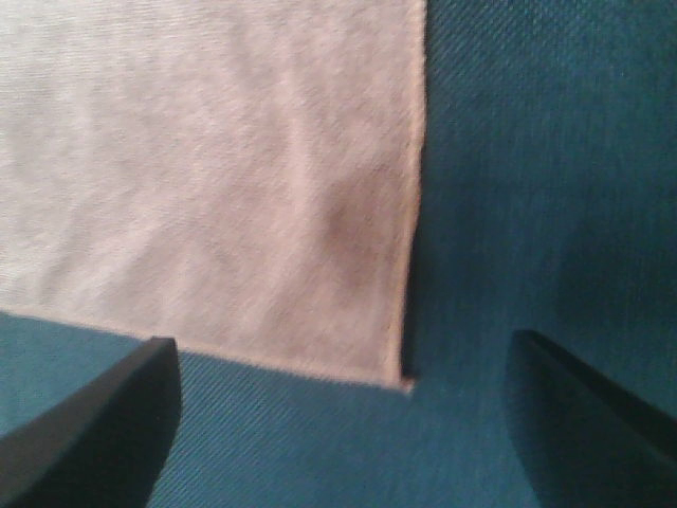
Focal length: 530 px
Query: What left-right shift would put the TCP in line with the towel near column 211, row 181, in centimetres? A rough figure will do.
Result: left: 4
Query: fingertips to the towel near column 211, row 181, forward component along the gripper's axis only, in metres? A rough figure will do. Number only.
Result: 0.08
